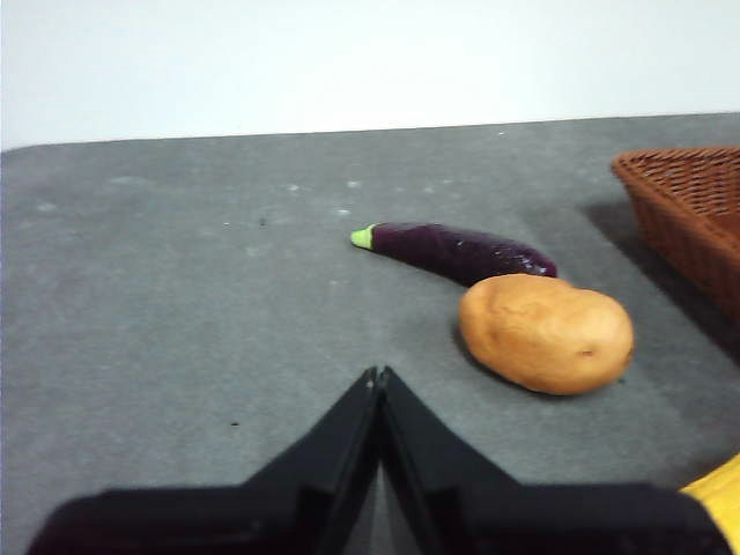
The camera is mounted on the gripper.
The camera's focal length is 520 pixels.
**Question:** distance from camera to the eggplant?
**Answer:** 38.7 cm

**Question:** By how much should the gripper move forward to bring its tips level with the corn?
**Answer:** 4.4 cm

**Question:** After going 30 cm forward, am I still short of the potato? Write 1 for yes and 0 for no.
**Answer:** 0

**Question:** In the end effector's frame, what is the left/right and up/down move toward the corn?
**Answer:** Right by 13.0 cm and down by 7.6 cm

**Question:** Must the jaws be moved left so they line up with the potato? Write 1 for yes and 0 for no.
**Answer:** 0

